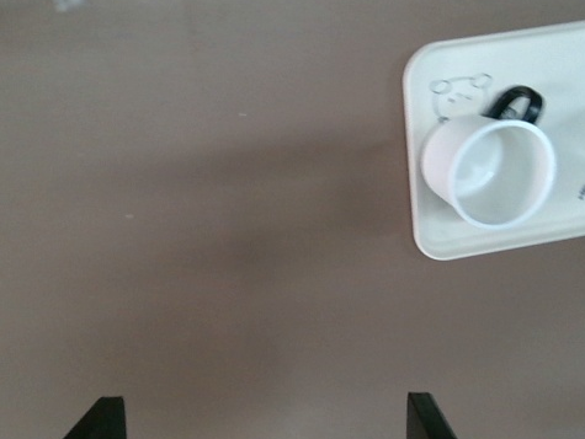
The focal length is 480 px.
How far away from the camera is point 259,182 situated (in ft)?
1.528

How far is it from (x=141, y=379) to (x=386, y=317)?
0.910 feet

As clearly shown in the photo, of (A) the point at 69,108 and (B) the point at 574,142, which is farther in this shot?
(B) the point at 574,142

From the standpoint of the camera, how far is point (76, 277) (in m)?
0.476

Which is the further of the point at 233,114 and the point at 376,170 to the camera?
the point at 376,170

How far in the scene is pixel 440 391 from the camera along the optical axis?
56.7cm

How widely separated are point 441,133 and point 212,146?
0.218 meters

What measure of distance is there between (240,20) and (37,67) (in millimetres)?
180

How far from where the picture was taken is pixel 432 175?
45.3 cm

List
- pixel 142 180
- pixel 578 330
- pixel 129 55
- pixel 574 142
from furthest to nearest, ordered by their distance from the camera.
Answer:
pixel 578 330, pixel 574 142, pixel 142 180, pixel 129 55

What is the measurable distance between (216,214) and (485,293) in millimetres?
312

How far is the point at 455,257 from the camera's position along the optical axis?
0.508 m

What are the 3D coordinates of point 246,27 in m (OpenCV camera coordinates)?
(-0.040, -0.169, 0.422)

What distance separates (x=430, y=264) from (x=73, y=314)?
0.378 meters

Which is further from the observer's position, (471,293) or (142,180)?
(471,293)

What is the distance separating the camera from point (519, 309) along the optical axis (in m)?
0.543

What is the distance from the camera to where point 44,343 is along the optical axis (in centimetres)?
49.4

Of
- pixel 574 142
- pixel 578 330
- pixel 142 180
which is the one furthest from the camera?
pixel 578 330

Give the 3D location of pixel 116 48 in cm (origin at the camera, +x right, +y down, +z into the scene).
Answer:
(-15.3, -14.9, 41.6)

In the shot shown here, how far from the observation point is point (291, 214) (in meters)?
0.480

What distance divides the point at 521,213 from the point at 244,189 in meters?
0.258

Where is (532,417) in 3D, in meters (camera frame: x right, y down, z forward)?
(0.306, 0.253, 0.596)

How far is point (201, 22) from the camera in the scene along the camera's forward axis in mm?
417
